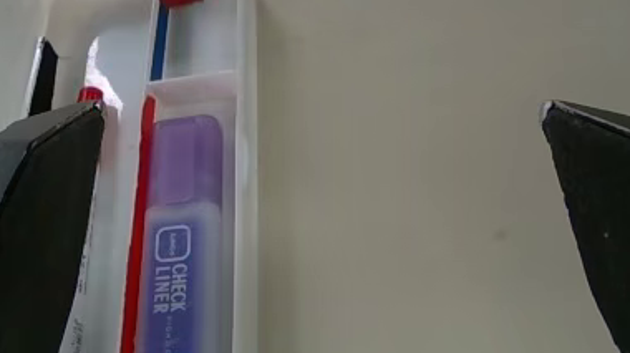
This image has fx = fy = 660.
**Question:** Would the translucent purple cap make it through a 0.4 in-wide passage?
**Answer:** no

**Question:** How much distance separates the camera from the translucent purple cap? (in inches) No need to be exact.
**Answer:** 9

